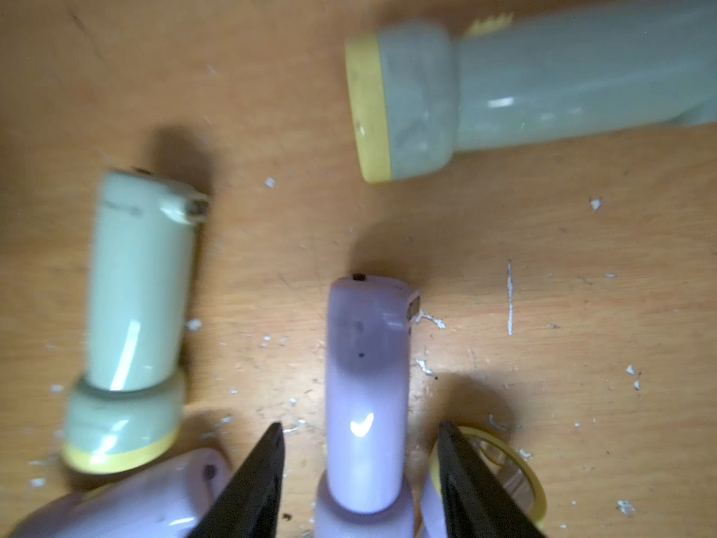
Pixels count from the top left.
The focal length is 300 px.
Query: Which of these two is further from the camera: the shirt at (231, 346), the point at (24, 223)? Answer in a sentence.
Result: I'd need a view that shows the shirt, and this one doesn't.
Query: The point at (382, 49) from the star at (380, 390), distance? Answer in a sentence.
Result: This photo doesn't show any star.
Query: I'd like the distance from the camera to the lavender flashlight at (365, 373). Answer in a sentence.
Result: The image puts the lavender flashlight at (365, 373) at a depth of 112 mm.
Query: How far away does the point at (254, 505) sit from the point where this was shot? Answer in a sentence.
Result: The image puts the point at (254, 505) at a depth of 73 mm.
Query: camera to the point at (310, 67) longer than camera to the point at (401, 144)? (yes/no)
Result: yes
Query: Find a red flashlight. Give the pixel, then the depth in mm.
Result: There isn't a red flashlight in this view.
